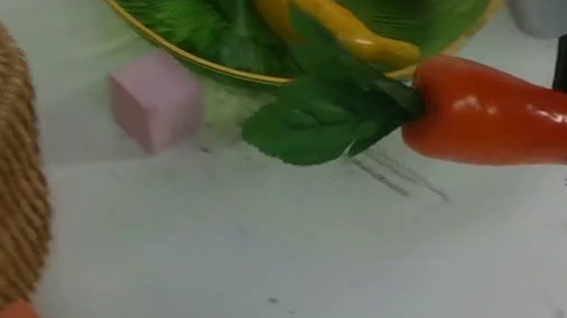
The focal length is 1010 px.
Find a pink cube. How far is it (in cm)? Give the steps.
Pixel: (156, 95)
Endpoints: (135, 60), (177, 143)
Apparent size = sqrt((177 - 135)^2 + (143 - 60)^2) = 93 px
Actual size: about 4.8 cm
Depth = focal length * actual size / apparent size = 1010 * 4.8 / 93 = 52.1 cm
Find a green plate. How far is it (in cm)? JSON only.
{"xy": [205, 25], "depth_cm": 57.4}
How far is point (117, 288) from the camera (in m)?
0.476
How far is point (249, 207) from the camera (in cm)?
51.4
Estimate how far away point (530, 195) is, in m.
0.532
